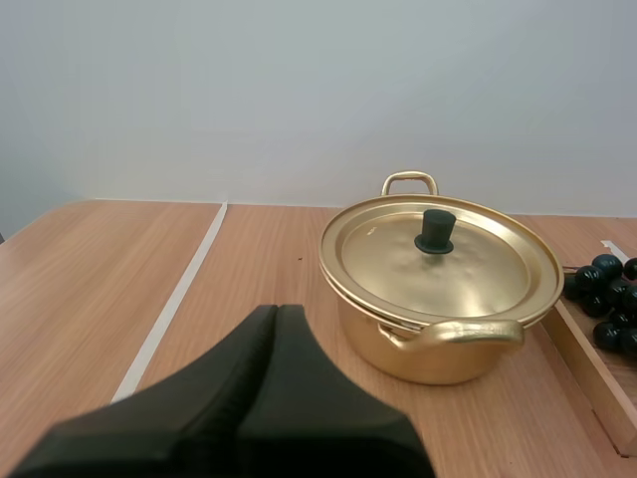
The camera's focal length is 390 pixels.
Operator: is the pot located at [438, 340] more distant from the lens than the point at [254, 111]
1: Yes 2: No
Robot: 2
Operator: I want to know how far the table located at [91, 289] is from the camera.
1: 0.190 metres 2: 0.355 metres 3: 0.102 metres 4: 0.054 metres
Robot: 2
Operator: Of the point at [67, 319] and the point at [388, 377], which has the smaller depth?
1: the point at [67, 319] 2: the point at [388, 377]
Robot: 2
Operator: Compare the depth of the black knob located at [435, 229] and the point at [280, 185]; which is closer to the camera?
1: the black knob located at [435, 229] 2: the point at [280, 185]
Robot: 1
